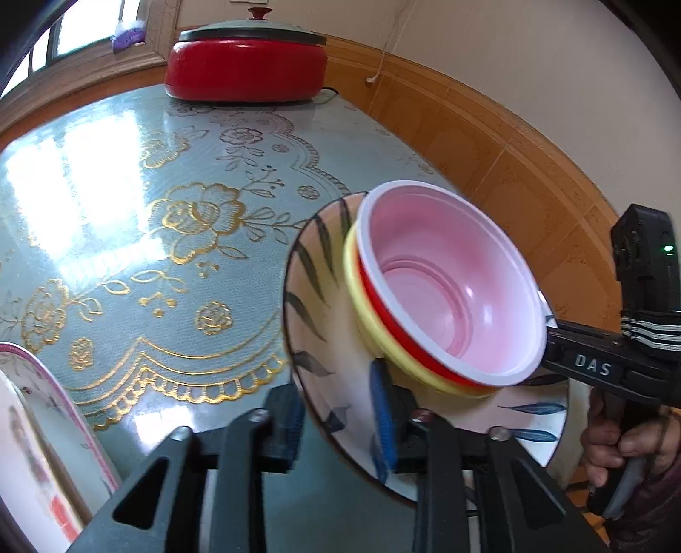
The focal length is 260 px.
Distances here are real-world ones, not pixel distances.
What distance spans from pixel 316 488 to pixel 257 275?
130 millimetres

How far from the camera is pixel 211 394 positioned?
0.115 metres

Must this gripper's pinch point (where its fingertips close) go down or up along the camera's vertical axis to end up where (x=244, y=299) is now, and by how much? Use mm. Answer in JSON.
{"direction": "up", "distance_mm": 33}

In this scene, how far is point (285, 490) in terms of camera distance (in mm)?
99

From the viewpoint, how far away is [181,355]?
4.71 inches

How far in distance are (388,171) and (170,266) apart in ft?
0.880

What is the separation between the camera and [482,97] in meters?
0.719

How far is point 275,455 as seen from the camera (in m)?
0.064

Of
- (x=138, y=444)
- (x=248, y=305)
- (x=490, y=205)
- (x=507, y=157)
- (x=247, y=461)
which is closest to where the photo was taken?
(x=247, y=461)

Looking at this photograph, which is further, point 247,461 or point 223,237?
point 223,237

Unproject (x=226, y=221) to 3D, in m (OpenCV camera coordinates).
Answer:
(-0.085, -0.056, 0.179)

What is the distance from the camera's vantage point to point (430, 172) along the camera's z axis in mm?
343

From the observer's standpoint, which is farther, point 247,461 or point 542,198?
point 542,198

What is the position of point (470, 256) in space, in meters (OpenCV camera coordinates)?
(0.086, -0.026, 0.154)

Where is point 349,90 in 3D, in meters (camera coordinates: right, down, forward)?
(0.061, -1.169, 1.146)

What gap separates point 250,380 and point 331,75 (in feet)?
4.991

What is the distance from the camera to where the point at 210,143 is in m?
0.237

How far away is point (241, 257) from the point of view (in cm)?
16.5

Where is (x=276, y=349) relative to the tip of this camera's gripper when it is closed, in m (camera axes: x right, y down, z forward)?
(-0.034, -0.006, 0.009)

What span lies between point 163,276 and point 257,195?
107 mm

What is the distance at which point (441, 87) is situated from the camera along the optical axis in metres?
0.854

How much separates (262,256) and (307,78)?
0.391 metres

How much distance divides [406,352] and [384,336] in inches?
0.42

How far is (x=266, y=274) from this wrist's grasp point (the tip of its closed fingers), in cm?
7.5

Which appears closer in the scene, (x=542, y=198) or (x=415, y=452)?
(x=415, y=452)

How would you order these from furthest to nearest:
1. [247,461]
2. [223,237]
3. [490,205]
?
[490,205] → [223,237] → [247,461]

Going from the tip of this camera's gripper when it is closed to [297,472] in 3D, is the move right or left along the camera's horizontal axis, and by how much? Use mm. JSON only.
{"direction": "left", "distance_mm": 20}
